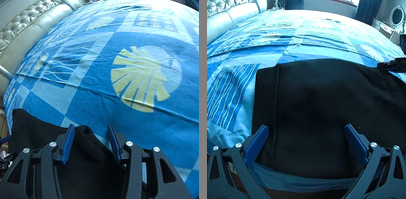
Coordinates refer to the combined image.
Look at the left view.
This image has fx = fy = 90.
Q: How far off is the pants near column 36, row 130 from whoever took this picture? Answer in inches.
A: 6.1
Q: How far off is the surface at column 108, row 142 from whoever took this picture? Answer in inches.
A: 4.3
Q: How far off is the surface at column 161, row 125 from whoever took this picture? Answer in inches.
A: 3.6
Q: How far off is the surface at column 95, row 138 from whoever took this picture? Answer in inches.
A: 4.6
Q: How far off is the surface at column 88, row 117 from whoever took this picture? Answer in inches.
A: 5.3
